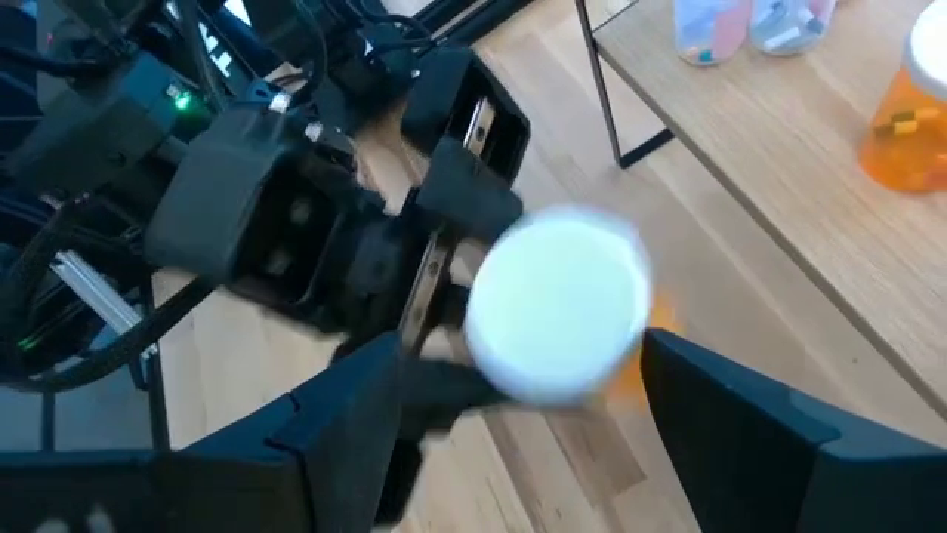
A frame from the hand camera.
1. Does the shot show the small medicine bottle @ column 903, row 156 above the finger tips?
yes
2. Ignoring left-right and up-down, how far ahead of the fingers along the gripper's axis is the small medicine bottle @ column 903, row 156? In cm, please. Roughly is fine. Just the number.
9
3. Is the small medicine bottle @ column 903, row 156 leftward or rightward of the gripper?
right
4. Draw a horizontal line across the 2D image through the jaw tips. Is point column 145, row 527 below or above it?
below
